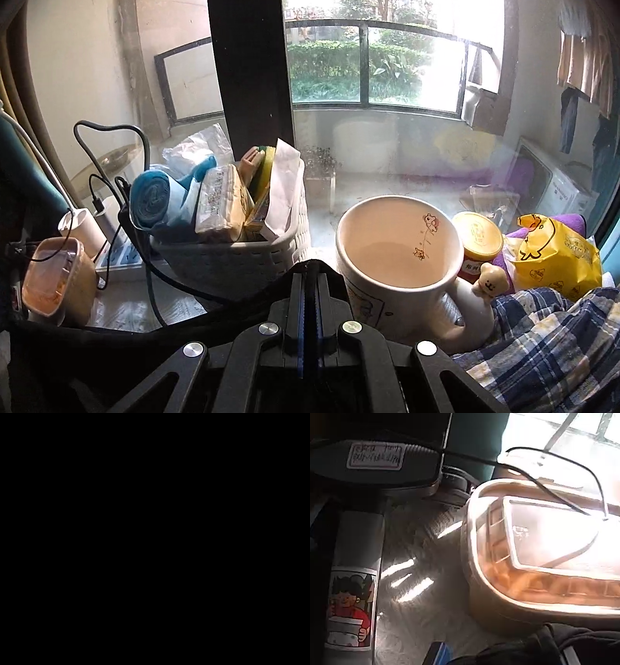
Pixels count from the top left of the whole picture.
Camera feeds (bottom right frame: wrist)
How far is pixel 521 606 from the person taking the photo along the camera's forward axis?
15.1 cm

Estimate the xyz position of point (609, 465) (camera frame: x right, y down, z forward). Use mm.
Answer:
(151, -82, 279)

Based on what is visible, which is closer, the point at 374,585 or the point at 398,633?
the point at 374,585

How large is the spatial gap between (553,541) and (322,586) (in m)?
0.150

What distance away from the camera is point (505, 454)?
0.271 metres

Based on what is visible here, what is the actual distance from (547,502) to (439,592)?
10.5 centimetres

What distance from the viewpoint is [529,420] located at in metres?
0.280

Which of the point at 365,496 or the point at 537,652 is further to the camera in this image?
the point at 365,496

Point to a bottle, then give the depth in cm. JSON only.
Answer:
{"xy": [352, 595], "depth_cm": 14.3}

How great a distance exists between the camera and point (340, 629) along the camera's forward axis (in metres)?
0.137

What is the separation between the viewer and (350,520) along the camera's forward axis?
155mm

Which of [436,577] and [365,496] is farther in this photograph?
[436,577]

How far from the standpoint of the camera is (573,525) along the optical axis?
202 mm

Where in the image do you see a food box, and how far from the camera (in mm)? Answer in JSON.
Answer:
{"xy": [567, 567], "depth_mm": 174}

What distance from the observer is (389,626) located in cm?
18.7

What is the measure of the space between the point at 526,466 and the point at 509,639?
0.500 feet

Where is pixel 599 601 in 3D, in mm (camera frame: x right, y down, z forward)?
(83, 37, 164)

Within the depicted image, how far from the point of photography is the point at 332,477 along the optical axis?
14.4 centimetres

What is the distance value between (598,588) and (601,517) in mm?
70
